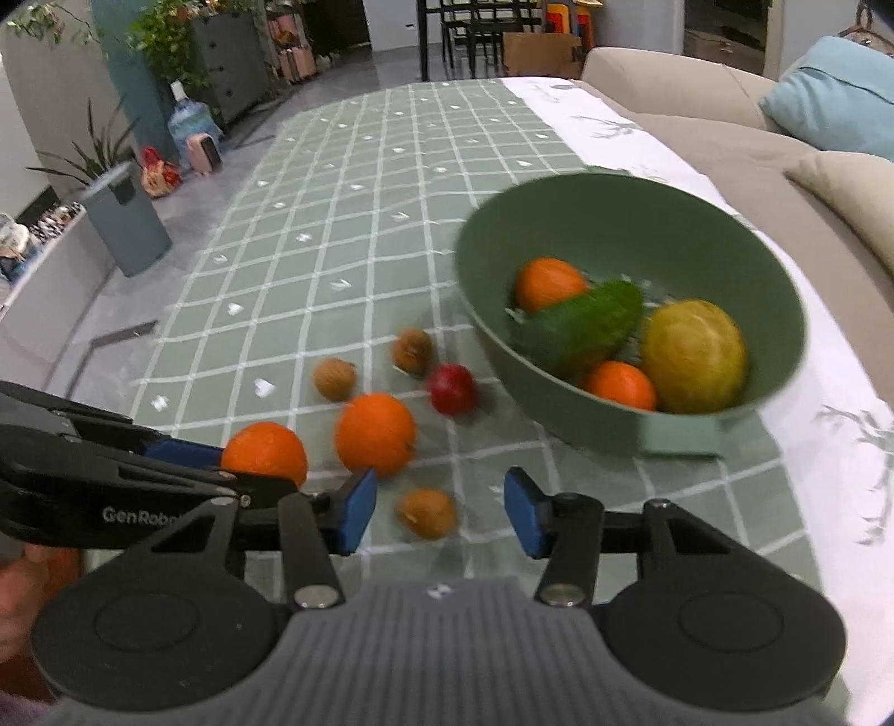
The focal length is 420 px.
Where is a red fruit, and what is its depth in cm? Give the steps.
Pixel: (451, 386)
Edges: (447, 364), (458, 414)
Size in pixels = sqrt((458 - 447)**2 + (414 - 364)**2) = 51 px
True size ~ 2.9 cm
Distance = focal length * true size / size in pixels = 420 * 2.9 / 51 = 23.9 cm
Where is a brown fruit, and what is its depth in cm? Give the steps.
Pixel: (426, 510)
Edges: (396, 514), (456, 514)
Size in pixels = 456 - 396 = 60 px
True size ~ 2.8 cm
Distance = focal length * true size / size in pixels = 420 * 2.8 / 60 = 19.6 cm
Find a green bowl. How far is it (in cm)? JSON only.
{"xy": [613, 225], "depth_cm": 26.7}
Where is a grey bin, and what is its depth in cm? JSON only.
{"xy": [116, 203], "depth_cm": 104.0}
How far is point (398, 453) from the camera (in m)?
0.198
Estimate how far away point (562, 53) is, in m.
1.806
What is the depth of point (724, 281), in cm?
22.3
